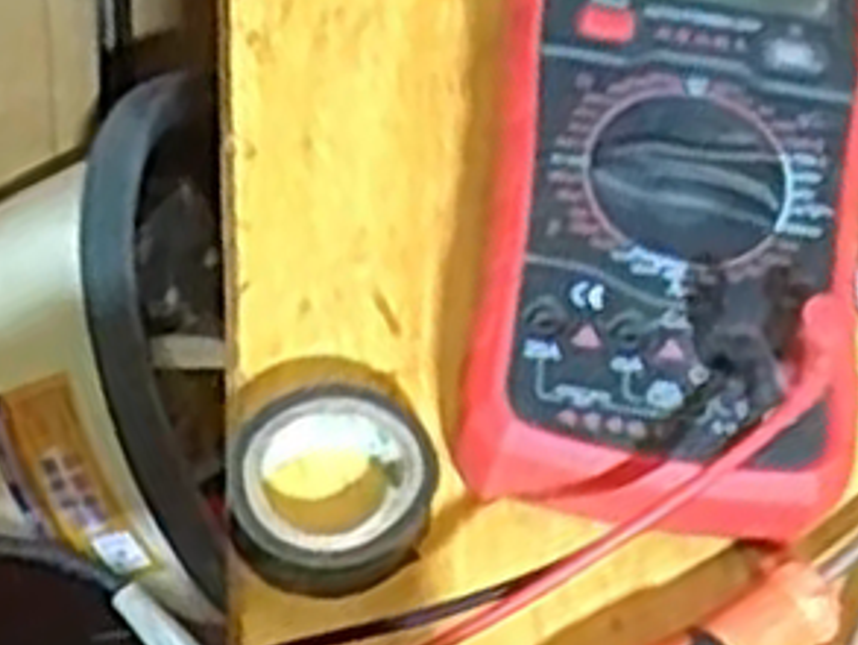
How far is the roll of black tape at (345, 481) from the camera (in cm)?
41.7
